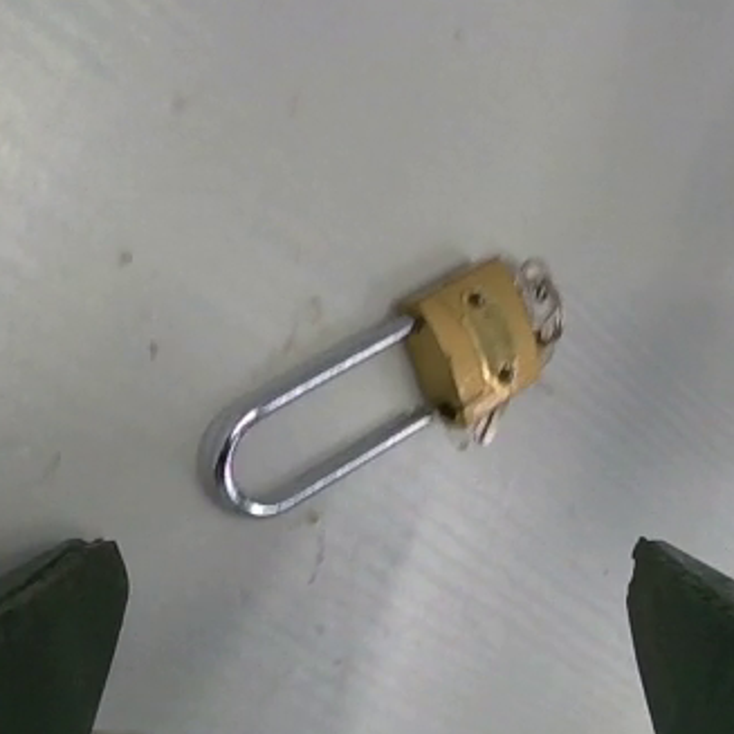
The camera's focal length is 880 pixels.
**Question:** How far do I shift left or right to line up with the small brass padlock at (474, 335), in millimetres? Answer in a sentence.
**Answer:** Compared with the fingertips, the small brass padlock at (474, 335) sits off to the side by 22 mm to the right.

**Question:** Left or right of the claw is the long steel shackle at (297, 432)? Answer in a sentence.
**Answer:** To center on the long steel shackle at (297, 432), the arm must translate left.

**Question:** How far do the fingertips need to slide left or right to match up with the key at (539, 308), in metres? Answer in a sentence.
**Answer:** The lateral move that lines the hand up with the key at (539, 308) is 0.039 m to the right.

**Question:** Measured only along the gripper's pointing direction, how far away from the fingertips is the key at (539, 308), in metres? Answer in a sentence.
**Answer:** Ignoring sideways offset, the key at (539, 308) is ahead of the fingertips along the gripper's pointing direction by 0.075 m.

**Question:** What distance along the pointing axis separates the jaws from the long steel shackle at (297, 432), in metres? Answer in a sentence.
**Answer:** For the fingertips to be even with the long steel shackle at (297, 432), the arm must advance 0.033 m.

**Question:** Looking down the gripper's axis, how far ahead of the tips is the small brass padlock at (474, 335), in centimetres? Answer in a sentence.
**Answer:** Along the tool axis, the small brass padlock at (474, 335) sits beyond the tool tip by 5.6 cm.

